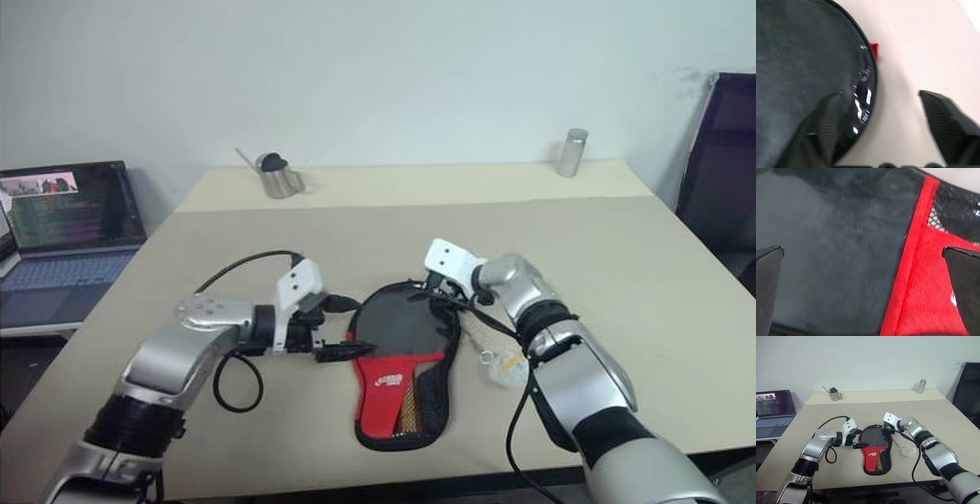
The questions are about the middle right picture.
Q: If you stretched a string from the surface at (924,211) straight to the surface at (892,330), how long would it be? Measure in cm. Format: JSON
A: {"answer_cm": 10.8}
Q: If you stretched a string from the surface at (843,249) straight to the surface at (821,245), how long would it be? Measure in cm. Format: JSON
A: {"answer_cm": 1.8}
Q: If you stretched a string from the surface at (974,253) straight to the surface at (972,315), how long would it be? Measure in cm. Format: JSON
A: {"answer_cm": 2.1}
Q: At what distance from the camera does the surface at (924,211) appear? Measure in cm. Format: JSON
A: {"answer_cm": 22.3}
Q: Is it more than 15 centimetres from the camera to the surface at (974,253)? Format: JSON
A: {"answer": false}
